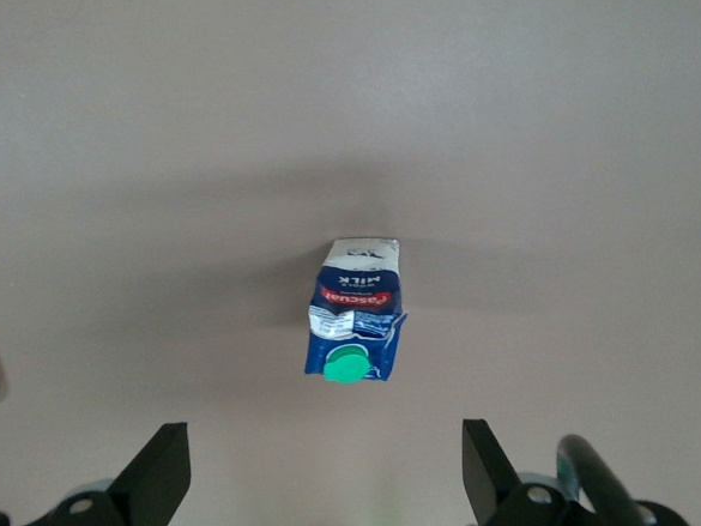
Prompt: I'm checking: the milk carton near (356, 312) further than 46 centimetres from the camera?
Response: no

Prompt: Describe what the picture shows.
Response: A small carton with a round cap lies on a plain pale surface, with the dark fingers of a gripper at the bottom of the view.

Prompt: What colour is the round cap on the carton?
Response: Green

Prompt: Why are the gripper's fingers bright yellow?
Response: They aren't yellow; they're black.

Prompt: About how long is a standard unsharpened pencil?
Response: A standard unsharpened pencil is about 19 centimetres long.

